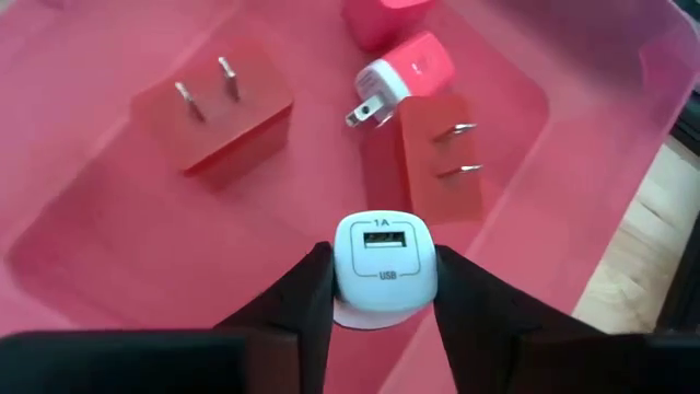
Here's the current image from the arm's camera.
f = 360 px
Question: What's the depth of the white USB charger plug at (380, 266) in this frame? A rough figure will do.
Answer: around 9 cm

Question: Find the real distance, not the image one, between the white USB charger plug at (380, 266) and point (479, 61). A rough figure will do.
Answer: around 16 cm

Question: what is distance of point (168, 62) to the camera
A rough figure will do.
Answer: around 16 cm

